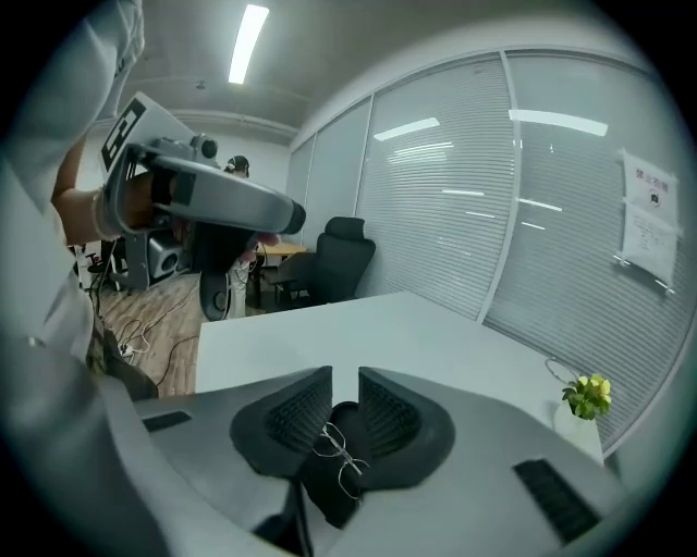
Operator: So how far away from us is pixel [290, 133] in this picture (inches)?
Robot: 82.4 inches
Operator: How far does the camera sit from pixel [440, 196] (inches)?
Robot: 30.4 inches
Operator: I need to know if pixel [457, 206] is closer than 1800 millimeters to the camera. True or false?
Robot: True
